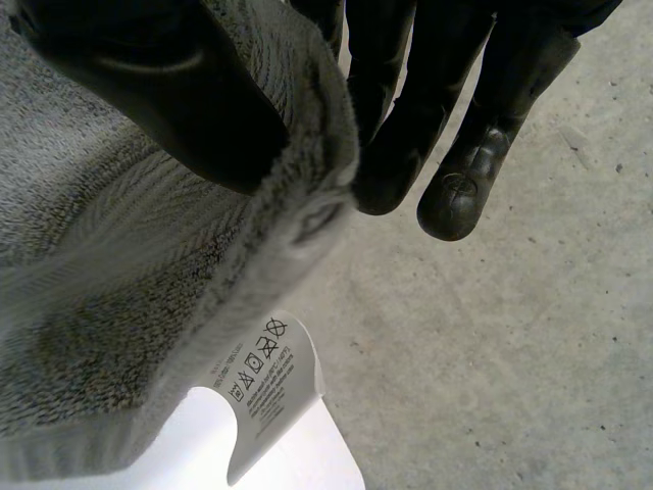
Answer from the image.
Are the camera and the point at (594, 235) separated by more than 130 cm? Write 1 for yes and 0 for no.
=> 0
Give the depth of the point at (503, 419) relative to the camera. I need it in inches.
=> 25.0 in.
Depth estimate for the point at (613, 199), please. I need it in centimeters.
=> 57.8 cm.
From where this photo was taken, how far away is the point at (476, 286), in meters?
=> 0.645 m.
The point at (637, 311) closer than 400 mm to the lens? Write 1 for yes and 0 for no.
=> 0
